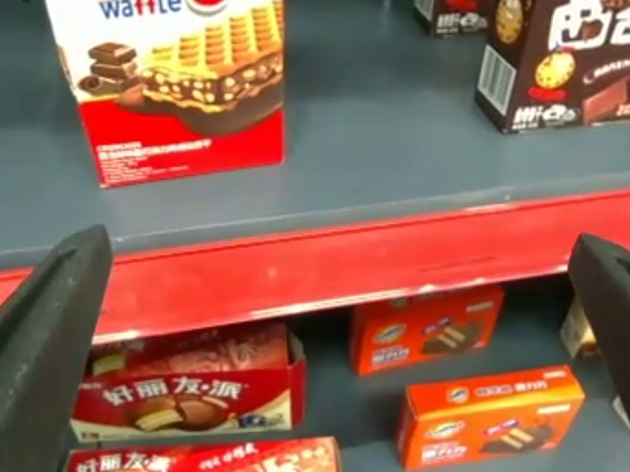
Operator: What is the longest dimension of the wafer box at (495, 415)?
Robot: approximately 0.176 m
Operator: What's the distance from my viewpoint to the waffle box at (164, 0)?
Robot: approximately 0.268 m
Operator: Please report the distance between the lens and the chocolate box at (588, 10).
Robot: approximately 0.294 m
